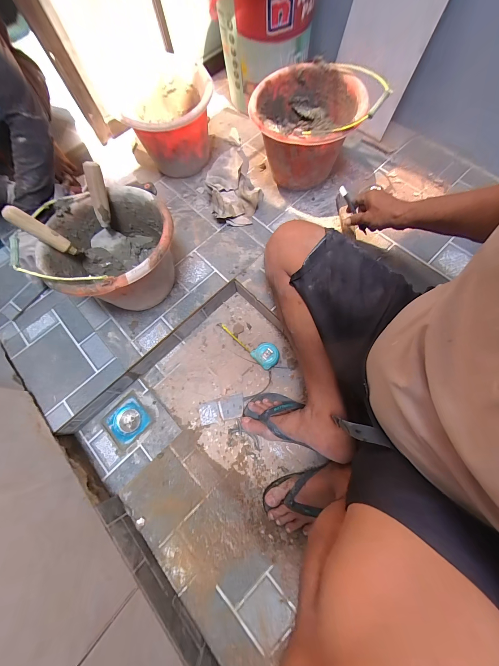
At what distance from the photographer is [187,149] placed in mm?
795

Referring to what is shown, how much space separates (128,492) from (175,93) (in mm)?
1220

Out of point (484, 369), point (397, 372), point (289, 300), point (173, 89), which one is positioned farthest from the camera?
point (173, 89)

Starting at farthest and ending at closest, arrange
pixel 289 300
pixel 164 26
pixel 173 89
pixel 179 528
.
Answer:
pixel 173 89 > pixel 164 26 > pixel 179 528 > pixel 289 300

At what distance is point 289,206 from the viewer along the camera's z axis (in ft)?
2.59

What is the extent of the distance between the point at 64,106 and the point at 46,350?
1009 millimetres

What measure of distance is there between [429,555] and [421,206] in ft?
1.79

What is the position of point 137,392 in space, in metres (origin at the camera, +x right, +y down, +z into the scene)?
(-0.314, 0.166, 0.713)

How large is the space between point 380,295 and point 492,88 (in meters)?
0.80

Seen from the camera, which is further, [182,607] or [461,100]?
[461,100]

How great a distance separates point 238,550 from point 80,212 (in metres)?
0.86

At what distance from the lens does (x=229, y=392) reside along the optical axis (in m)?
0.70

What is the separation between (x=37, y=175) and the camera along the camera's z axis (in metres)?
0.62

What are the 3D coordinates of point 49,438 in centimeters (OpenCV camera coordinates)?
(-45.4, 23.8, 57.8)

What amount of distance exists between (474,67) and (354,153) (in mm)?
329

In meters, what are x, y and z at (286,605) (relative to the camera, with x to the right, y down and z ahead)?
(0.079, 0.582, 0.546)

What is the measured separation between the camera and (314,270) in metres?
0.50

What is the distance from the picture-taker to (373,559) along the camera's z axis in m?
0.24

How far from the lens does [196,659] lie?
0.48 metres

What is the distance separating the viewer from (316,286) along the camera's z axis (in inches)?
19.60

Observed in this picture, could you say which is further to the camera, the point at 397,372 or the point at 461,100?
the point at 461,100

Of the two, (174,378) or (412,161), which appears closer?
(174,378)

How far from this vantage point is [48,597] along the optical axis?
0.37m
